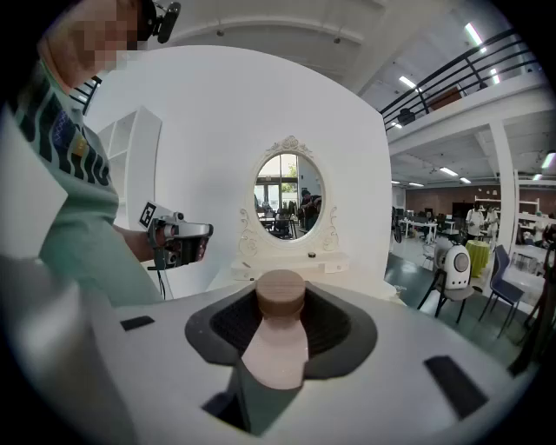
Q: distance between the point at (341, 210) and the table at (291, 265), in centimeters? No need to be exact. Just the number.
50
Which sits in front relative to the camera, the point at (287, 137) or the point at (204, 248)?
point at (204, 248)
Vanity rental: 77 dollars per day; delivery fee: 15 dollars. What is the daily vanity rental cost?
The vanity rental costs 77 dollars per day.
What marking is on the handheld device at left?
A black-and-white square marker
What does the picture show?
A gripper holds a tan, round-topped object in front of a cream vanity against a white wall, with a person at left and an open workspace at right.
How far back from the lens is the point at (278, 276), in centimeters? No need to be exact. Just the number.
10
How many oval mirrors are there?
There is one oval mirror.
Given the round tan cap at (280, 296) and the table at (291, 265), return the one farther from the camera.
table
